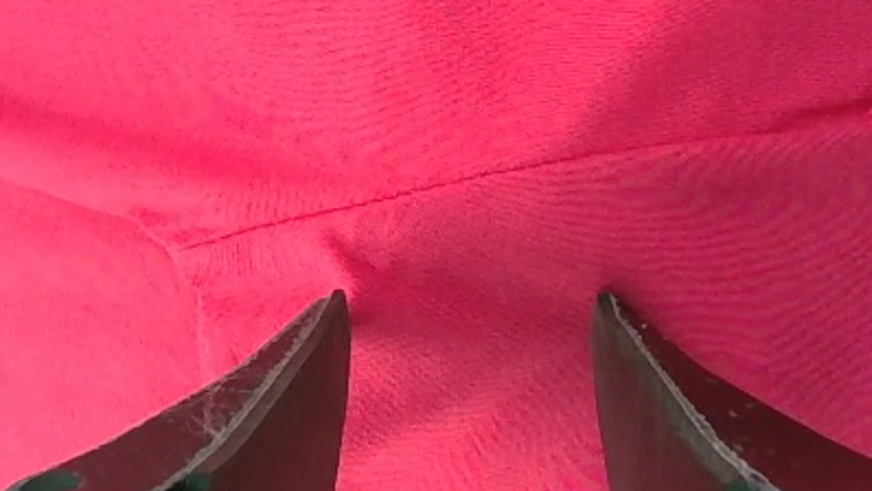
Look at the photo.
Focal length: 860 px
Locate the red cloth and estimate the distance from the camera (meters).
x=439, y=3, 0.150 m
